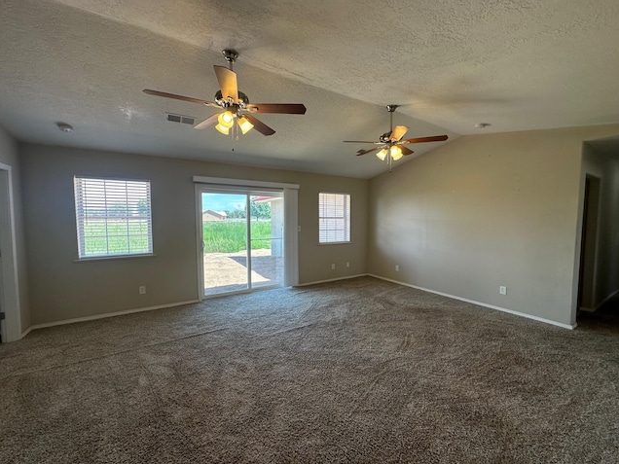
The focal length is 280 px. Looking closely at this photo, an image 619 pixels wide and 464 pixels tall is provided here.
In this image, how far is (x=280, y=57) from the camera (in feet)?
7.50

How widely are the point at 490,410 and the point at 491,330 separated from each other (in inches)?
69.1

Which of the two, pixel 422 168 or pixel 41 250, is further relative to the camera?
pixel 422 168

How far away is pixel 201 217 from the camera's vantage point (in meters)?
4.73

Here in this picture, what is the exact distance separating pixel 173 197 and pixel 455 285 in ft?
16.6

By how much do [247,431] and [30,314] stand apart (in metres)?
3.64

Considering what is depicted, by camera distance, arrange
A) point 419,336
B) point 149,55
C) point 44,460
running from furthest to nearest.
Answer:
point 419,336
point 149,55
point 44,460

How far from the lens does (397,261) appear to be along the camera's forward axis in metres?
6.02

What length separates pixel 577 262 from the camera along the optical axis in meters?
3.63

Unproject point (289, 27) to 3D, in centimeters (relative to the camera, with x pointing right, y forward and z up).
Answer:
(-14, 189, 140)

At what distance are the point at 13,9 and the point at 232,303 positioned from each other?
3.93m

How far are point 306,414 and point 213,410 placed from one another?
0.71 m

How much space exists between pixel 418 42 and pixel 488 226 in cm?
352

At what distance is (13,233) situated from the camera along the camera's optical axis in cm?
321

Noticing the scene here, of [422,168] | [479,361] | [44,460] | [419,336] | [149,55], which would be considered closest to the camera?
[44,460]

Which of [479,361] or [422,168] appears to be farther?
[422,168]

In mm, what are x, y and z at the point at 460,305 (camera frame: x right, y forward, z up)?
(2488, 4530, -1220)

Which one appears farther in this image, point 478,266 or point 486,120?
point 478,266

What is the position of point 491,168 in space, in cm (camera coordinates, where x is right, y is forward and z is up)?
(289, 437, 100)

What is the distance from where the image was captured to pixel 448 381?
8.15 ft

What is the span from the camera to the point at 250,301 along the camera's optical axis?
478cm

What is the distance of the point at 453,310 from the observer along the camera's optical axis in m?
4.30

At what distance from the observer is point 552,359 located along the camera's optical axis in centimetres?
287
